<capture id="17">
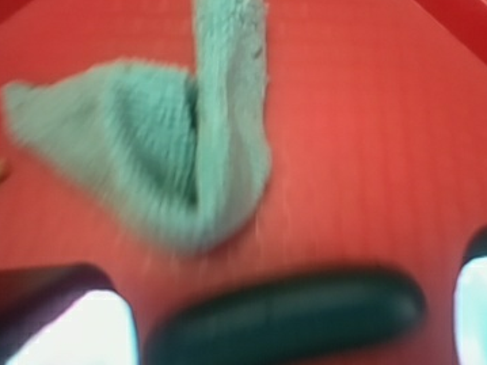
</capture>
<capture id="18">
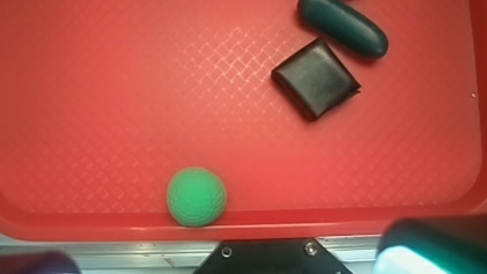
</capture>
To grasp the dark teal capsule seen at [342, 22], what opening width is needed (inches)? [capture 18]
1.0 inches

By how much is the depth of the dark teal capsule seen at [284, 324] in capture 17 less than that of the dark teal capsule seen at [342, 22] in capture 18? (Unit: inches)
6.4 inches

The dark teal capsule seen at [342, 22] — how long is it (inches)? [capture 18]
2.8 inches

